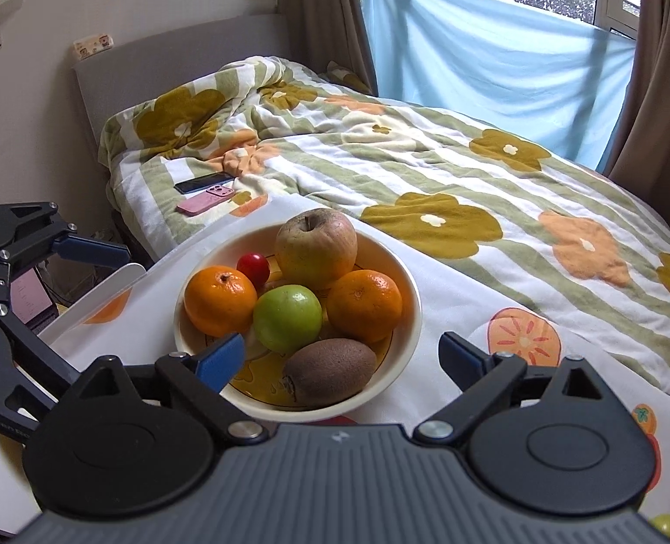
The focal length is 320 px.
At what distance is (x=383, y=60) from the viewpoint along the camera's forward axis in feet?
4.494

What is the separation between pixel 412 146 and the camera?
921mm

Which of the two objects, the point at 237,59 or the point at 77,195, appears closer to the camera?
the point at 77,195

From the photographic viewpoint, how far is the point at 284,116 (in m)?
1.013

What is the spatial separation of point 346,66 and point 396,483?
1792 mm

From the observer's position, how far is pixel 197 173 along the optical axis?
823 mm

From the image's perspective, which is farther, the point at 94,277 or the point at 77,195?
the point at 94,277

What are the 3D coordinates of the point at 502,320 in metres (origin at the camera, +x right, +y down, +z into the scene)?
(0.160, 0.048, 0.278)

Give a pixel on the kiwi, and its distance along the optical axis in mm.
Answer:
(330, 370), 205 mm

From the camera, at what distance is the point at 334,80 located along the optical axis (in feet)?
4.727

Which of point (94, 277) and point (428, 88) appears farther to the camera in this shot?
point (428, 88)

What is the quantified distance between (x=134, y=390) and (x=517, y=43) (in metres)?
1.566

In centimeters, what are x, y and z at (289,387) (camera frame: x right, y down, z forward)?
(-3.1, 7.8, 20.8)

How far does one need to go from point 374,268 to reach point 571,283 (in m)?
0.518

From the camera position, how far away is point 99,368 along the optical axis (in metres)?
0.072

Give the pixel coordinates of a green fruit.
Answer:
(667, 526)

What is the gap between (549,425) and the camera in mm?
50

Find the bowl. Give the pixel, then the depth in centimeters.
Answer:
(404,270), 27.3 centimeters

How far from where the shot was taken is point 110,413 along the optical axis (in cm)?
5.3

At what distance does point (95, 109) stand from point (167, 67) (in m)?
0.322
